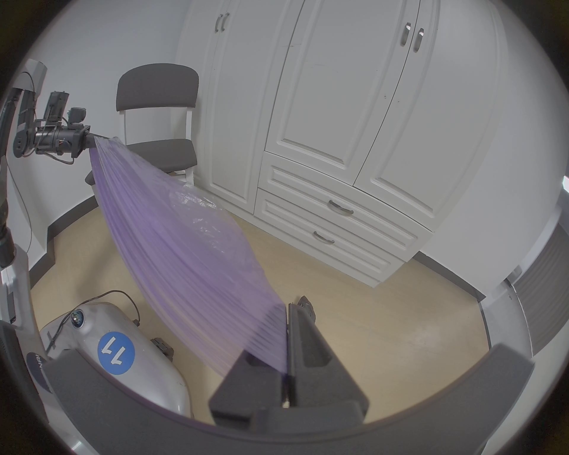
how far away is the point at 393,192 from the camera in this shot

0.485m.

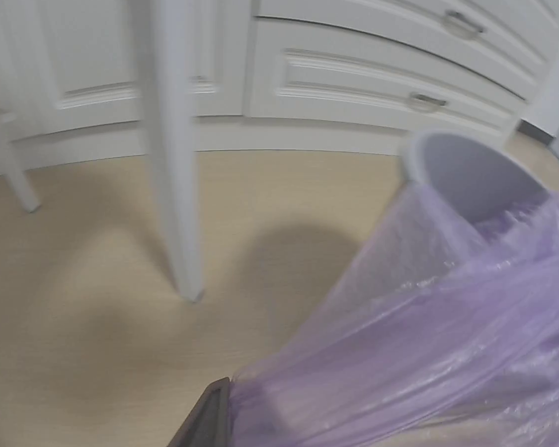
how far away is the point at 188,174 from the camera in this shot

0.173m.

